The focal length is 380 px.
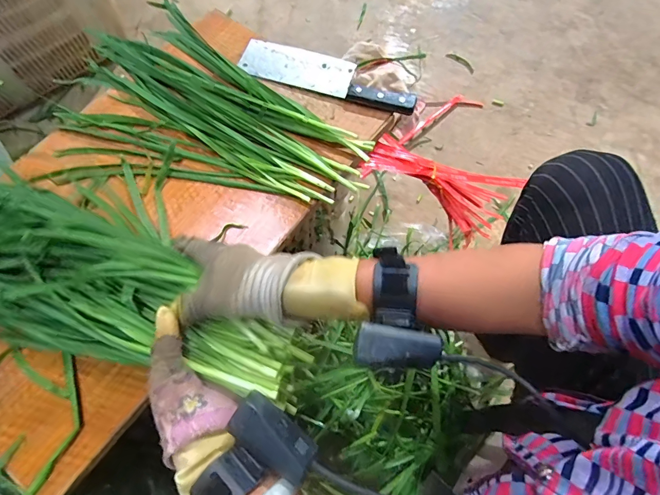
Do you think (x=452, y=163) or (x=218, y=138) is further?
(x=452, y=163)

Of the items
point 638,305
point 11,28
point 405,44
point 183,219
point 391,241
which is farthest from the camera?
point 405,44

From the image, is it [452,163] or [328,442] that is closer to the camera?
[328,442]

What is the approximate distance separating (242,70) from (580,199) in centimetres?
46.4

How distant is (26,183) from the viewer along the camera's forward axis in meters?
0.49

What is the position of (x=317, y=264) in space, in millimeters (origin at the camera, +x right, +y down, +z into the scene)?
(-10, 14, 325)

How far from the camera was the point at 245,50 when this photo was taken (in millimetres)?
572

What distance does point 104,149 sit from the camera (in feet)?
1.68

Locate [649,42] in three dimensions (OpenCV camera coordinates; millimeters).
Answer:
(861, -553, 1020)

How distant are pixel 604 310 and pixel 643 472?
0.295ft

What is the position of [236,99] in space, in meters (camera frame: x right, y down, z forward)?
(-0.133, -0.210, 0.536)

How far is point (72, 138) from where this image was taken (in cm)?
51.7

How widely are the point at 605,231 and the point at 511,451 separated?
0.23 m

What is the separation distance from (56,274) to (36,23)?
0.74 meters

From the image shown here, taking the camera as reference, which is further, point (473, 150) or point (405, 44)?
point (405, 44)

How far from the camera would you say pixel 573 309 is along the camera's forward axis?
0.871ft

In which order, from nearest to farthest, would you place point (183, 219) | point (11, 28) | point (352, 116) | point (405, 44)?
1. point (183, 219)
2. point (352, 116)
3. point (11, 28)
4. point (405, 44)

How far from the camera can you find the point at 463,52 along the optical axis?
1011 mm

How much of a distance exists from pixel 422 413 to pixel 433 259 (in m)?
0.38

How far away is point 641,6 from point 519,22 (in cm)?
37.3

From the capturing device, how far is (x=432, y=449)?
0.56 m

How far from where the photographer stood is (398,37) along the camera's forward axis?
1023mm

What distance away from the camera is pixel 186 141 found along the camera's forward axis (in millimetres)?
519
